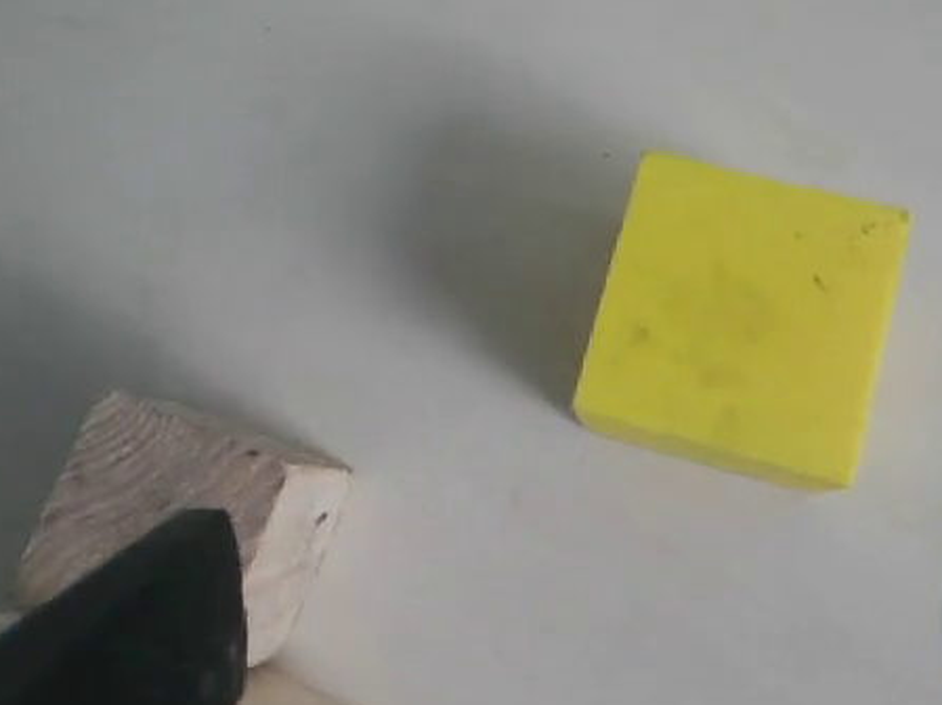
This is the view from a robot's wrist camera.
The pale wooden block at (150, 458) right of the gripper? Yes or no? No.
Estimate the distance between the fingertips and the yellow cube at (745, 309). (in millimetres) It measures 109 millimetres.
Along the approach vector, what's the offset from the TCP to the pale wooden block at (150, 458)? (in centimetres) Close to 10.7 centimetres.
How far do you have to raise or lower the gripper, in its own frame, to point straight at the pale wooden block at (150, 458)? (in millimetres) Shift 43 millimetres down.
